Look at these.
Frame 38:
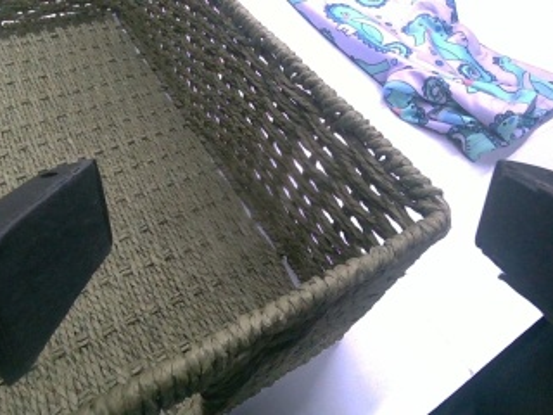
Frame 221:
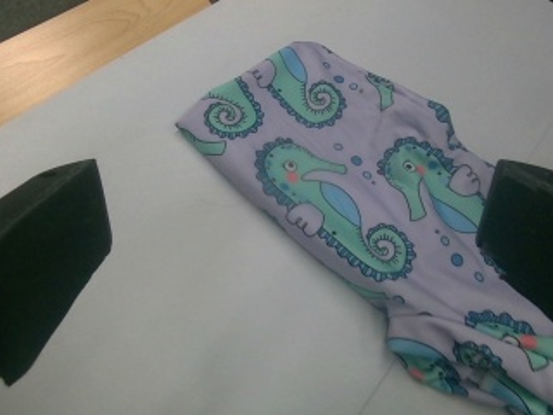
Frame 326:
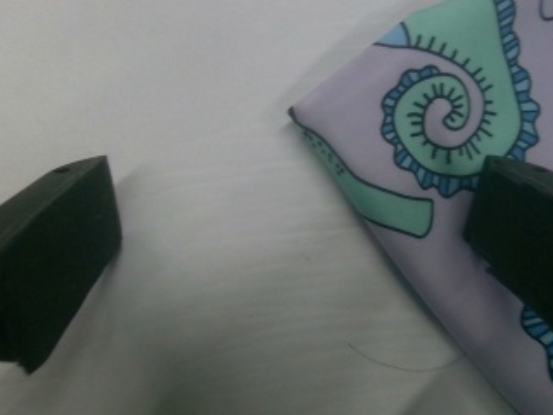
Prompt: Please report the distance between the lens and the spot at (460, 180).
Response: about 8.9cm

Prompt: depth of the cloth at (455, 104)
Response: about 9.0cm

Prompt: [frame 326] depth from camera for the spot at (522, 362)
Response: about 8.7cm

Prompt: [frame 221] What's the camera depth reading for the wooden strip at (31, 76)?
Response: about 30.6cm

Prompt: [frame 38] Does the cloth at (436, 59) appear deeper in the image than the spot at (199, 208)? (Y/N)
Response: Y

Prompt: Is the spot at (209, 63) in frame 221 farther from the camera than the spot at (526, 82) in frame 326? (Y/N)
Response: Y

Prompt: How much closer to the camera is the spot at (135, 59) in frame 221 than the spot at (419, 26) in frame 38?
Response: 10.0cm

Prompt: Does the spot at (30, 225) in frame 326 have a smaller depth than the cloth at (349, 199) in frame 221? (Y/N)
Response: Y

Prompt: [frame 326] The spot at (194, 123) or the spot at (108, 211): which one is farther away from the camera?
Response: the spot at (194, 123)

